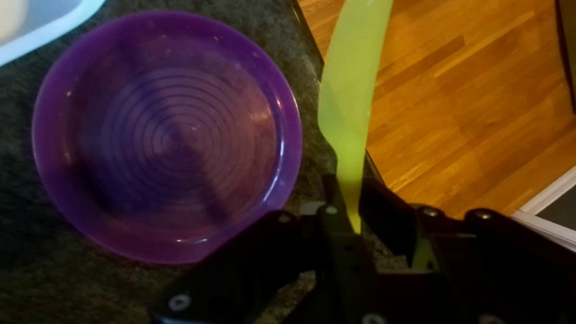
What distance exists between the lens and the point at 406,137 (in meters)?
1.259

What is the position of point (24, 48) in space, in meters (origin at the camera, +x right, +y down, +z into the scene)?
(-0.183, -0.079, 0.227)

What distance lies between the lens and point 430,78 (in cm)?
123.0

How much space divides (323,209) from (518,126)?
160.1cm

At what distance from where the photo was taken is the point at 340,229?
0.372 feet

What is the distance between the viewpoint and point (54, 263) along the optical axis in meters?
0.256

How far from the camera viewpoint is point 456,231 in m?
0.115

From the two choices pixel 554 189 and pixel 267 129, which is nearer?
pixel 267 129

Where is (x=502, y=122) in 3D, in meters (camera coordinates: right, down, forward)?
(0.882, -0.173, 1.375)

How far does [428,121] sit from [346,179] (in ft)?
4.043

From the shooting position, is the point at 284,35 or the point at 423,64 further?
the point at 423,64

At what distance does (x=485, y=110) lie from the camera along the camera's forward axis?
133.9cm

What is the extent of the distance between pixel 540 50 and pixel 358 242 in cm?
166.0

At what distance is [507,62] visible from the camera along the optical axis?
4.304 feet

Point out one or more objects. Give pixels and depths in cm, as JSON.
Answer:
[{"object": "yellow-green knife", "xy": [353, 90], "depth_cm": 14.6}, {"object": "white sink", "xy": [45, 33], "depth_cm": 23.0}, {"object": "purple plate", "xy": [184, 135], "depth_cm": 26.2}]

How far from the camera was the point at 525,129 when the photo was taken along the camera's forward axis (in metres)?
1.420

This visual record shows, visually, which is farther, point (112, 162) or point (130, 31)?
point (112, 162)

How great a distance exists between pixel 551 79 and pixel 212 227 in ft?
5.450
